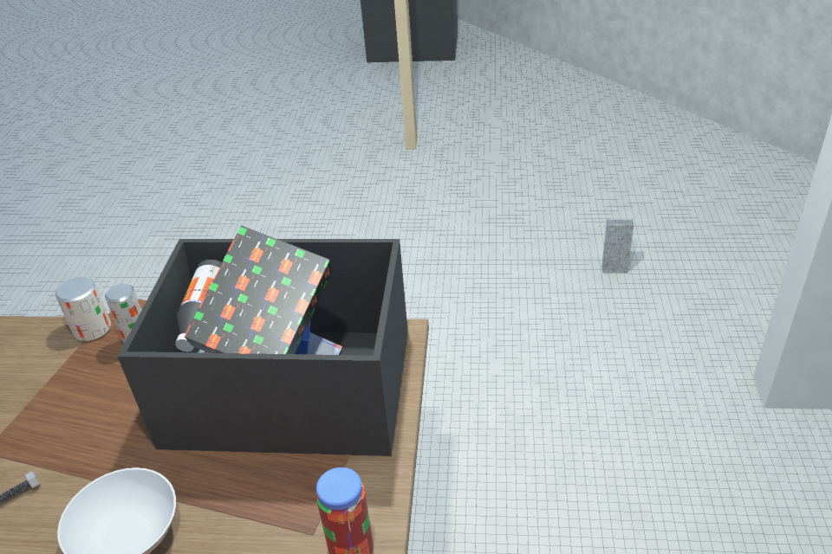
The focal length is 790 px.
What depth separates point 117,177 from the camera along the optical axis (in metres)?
3.506

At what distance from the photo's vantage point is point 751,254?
282.1 cm

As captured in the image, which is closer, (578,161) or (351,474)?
(351,474)

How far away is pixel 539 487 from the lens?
2106 millimetres

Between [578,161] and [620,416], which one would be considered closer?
[620,416]

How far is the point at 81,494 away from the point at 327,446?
0.379m

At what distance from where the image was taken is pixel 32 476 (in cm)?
127.1

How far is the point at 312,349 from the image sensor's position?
1371 mm

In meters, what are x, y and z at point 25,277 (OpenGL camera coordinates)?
(-1.470, -0.002, -2.972)

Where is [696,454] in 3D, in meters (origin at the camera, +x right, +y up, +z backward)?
(0.767, -0.487, -2.158)

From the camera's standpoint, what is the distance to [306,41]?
459.7 cm

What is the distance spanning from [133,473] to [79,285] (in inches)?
17.81

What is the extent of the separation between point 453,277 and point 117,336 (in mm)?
1458

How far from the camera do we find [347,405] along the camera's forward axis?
121.9 centimetres

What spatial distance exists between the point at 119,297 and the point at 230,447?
0.363 m

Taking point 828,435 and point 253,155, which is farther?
point 253,155

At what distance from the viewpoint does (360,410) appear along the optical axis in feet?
4.017
